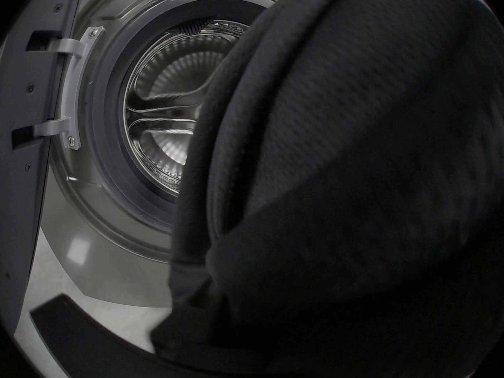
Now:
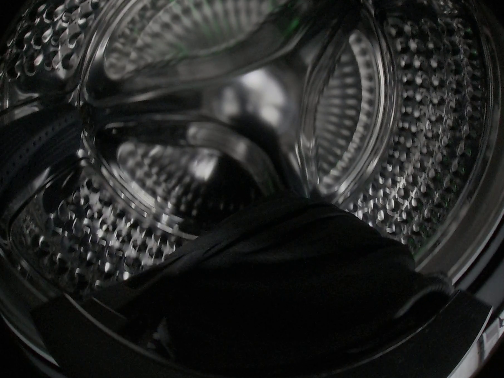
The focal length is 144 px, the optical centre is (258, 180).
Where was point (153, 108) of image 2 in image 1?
[166, 115]
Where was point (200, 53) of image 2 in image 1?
[186, 94]
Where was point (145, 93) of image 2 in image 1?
[162, 108]
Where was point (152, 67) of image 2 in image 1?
[165, 98]
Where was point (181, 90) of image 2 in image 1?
[179, 108]
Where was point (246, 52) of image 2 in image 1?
[203, 94]
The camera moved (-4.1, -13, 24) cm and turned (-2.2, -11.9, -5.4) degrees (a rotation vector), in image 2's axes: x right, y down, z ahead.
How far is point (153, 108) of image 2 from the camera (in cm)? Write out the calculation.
Same point in image 1: (166, 115)
Lens distortion: too large to triangulate
Depth by eye ≈ 13.2 cm
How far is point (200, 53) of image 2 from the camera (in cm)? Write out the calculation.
Same point in image 1: (186, 94)
Lens distortion: too large to triangulate
Depth by eye ≈ 11.0 cm
